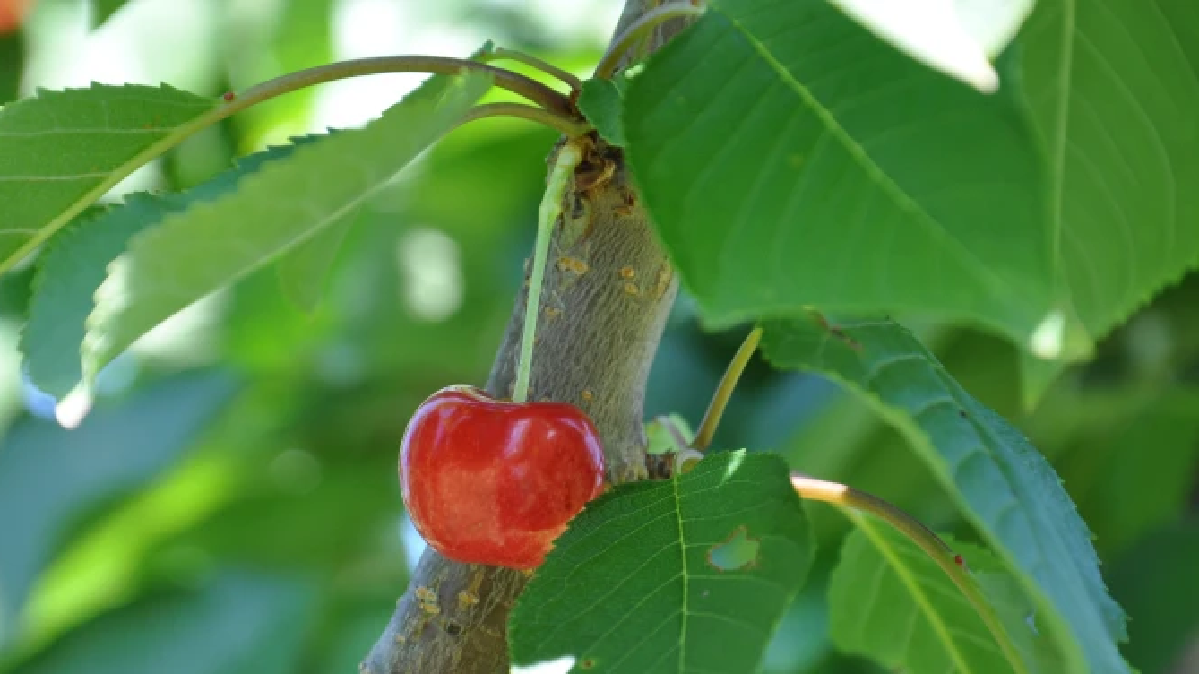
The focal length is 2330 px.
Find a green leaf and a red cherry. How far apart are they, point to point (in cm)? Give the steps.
Green leaf: pixel (986, 493), depth ≈ 23.9 cm
Red cherry: pixel (497, 475), depth ≈ 27.2 cm
Difference in the image plane ≈ 5.0 cm
Depth difference = 27.2 - 23.9 = 3.3 cm
Straight-line distance = sqrt(difference in the image plane^2 + depth difference^2) = sqrt(5.0^2 + 3.3^2) = 6.0 cm
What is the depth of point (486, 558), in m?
0.274
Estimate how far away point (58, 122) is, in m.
0.275
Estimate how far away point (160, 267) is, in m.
0.237
